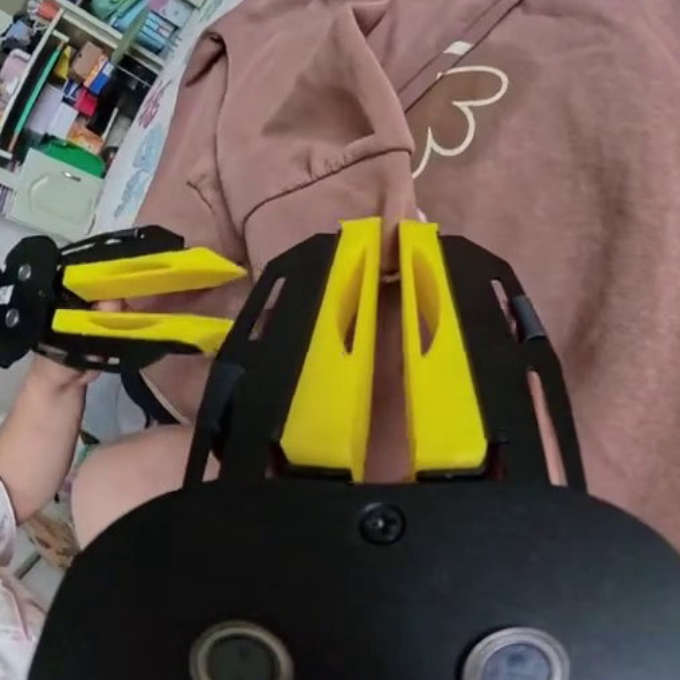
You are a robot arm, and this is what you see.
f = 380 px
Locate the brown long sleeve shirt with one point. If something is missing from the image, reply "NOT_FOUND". (617,114)
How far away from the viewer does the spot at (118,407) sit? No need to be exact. 109 centimeters
